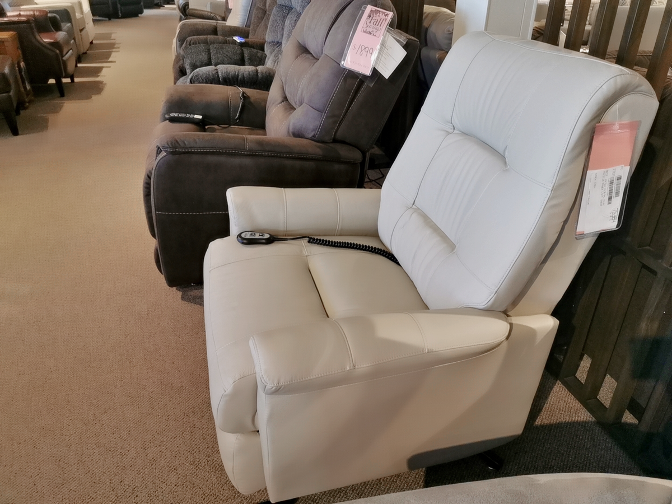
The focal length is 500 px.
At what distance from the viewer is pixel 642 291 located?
1.25m

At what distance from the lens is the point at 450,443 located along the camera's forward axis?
1.15m

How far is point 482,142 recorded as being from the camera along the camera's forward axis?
1.21 m

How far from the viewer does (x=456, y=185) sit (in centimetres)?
123

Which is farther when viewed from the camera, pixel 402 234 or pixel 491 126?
pixel 402 234

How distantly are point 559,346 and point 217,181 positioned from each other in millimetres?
1186

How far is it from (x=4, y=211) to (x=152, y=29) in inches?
235

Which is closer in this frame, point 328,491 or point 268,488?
point 268,488

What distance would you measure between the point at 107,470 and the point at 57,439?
0.19 meters

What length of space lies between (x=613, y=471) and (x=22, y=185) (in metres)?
2.98

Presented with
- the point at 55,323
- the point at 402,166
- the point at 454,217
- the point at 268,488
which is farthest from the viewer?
the point at 55,323

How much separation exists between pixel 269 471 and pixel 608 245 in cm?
99

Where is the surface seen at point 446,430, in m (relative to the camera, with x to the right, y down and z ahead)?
(0.24, 0.39, 1.11)

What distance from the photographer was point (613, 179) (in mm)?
956

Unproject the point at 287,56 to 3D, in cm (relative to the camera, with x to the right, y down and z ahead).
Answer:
(-21, -84, 216)

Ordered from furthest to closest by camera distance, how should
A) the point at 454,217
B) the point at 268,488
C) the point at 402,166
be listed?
the point at 402,166 > the point at 454,217 > the point at 268,488

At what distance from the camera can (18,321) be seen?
5.85 ft

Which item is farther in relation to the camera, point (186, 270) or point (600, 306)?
point (186, 270)

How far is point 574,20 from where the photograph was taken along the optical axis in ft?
4.26

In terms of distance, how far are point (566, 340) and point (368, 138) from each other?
91cm

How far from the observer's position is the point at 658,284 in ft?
3.90

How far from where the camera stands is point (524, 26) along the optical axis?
160 cm

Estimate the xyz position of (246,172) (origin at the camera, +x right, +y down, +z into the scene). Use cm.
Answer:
(-29, -26, 165)
